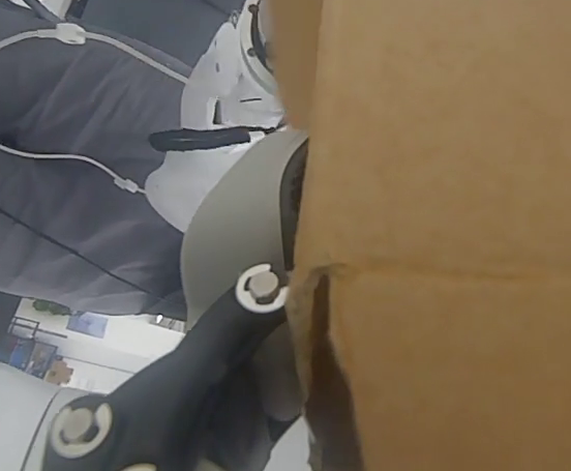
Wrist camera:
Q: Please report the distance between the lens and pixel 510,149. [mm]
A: 74
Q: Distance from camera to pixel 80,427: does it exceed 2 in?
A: yes
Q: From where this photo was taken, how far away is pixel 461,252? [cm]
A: 6.7
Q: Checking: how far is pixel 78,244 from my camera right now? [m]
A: 0.744
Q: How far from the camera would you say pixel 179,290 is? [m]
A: 0.827
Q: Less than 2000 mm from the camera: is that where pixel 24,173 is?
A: yes
